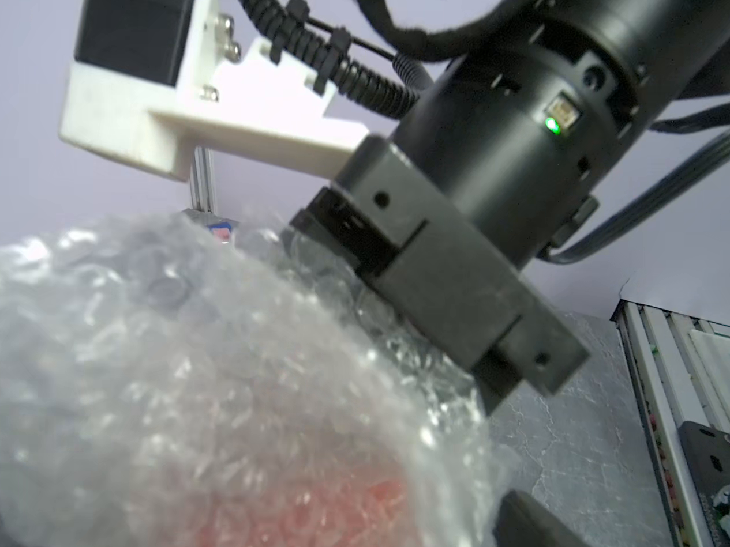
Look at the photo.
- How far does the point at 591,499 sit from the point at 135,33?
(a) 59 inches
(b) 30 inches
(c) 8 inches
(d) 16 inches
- d
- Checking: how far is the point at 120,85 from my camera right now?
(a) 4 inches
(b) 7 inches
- a
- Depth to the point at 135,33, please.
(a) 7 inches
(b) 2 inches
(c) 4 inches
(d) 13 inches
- c
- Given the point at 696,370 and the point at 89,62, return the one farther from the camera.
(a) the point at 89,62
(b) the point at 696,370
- b
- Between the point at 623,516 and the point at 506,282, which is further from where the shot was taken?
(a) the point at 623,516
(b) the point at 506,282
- a
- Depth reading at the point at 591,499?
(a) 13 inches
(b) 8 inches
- a
